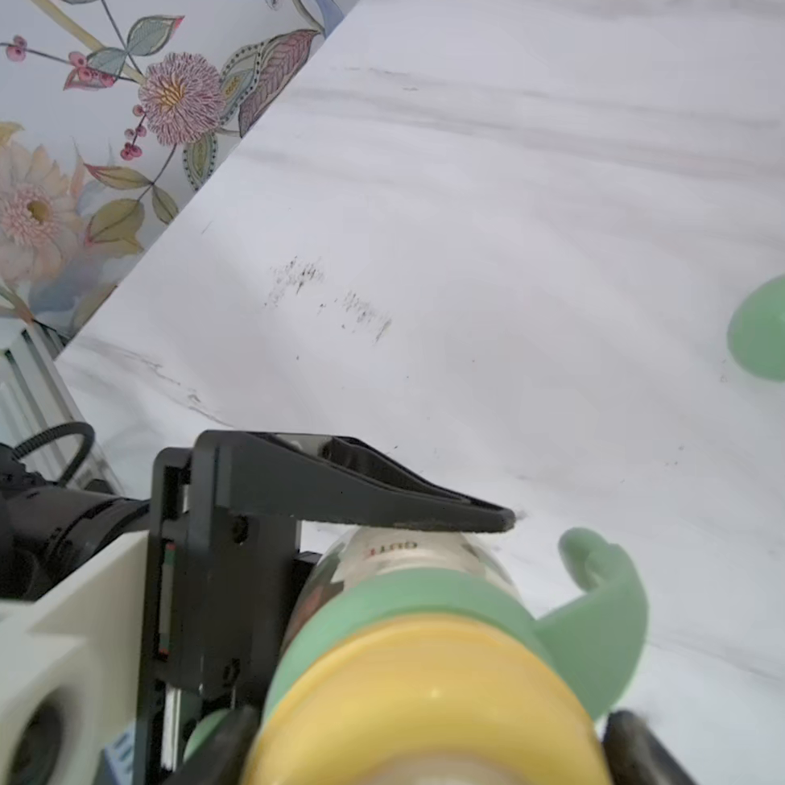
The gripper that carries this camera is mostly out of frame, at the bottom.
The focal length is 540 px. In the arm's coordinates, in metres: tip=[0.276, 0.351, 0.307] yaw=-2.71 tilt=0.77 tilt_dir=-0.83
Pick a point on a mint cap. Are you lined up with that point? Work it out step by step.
Mint cap: pixel (783, 326)
Going straight down, the gripper lands at: (431, 748)
Error right in the image ≈ 0.147 m
Error up in the image ≈ 0.168 m
Image right, in the arm's axes = (cos(yaw), sin(yaw)) = (cos(-2.71), sin(-2.71)) = (-0.908, -0.418)
Image up, in the arm's axes = (-sin(yaw), cos(yaw)) = (0.418, -0.908)
Move = error right * image right + error up * image up = 0.147 * (-0.908, -0.418) + 0.168 * (0.418, -0.908) = (-0.063, -0.214) m
Target = tip + move = (0.276, 0.351) + (-0.063, -0.214) = (0.213, 0.137) m
Length of the move = sqrt((-0.063)^2 + (-0.214)^2) = 0.223 m
Lined up (within 0.02 m)? 0.223 >= 0.02, so no
